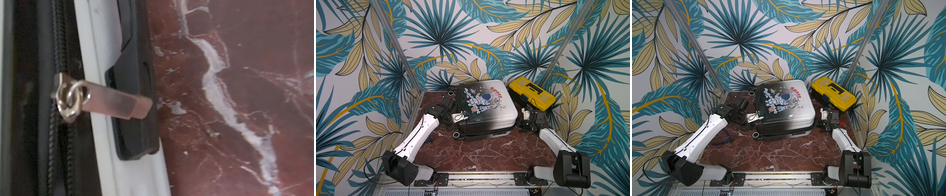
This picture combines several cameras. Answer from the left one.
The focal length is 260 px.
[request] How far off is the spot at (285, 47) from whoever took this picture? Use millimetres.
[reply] It's roughly 189 millimetres from the lens.
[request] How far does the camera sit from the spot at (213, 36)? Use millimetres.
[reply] Approximately 205 millimetres.
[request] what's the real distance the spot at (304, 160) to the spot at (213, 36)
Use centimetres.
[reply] ~9.2 centimetres
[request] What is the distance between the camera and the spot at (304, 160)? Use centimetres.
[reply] Close to 17.8 centimetres.
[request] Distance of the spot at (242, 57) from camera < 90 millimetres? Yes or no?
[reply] No
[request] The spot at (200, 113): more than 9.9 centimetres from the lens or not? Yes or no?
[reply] Yes
